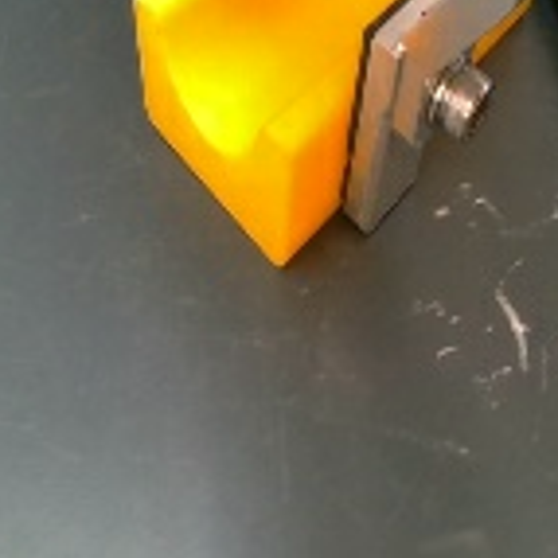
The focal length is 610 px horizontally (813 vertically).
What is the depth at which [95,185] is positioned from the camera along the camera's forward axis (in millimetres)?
141

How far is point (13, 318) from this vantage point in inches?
4.90

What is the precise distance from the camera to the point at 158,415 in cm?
11.7

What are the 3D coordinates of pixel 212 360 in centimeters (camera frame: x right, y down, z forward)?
(-1.3, 1.2, 12.3)

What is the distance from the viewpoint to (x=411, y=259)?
0.444 ft

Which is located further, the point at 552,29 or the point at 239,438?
the point at 552,29

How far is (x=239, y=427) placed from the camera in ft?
0.38

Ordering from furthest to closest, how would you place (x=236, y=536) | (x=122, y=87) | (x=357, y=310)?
(x=122, y=87), (x=357, y=310), (x=236, y=536)

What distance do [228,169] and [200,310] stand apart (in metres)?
0.02

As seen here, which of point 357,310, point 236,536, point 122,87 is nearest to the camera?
point 236,536

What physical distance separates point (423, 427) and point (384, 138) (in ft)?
0.14

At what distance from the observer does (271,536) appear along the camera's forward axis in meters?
0.11

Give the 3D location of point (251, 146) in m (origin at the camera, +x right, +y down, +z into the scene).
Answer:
(-0.006, -0.021, 0.125)

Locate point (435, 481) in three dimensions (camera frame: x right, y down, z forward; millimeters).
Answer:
(28, 27, 114)

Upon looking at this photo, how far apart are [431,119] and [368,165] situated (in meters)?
0.01

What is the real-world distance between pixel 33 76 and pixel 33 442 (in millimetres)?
79

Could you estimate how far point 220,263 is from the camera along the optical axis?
133 mm

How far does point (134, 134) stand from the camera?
14.8 cm

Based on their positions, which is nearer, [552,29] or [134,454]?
[134,454]

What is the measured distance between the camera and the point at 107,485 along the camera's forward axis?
0.363 ft

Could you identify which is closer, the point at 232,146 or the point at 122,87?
the point at 232,146

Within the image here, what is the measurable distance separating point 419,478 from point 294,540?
2.5 cm
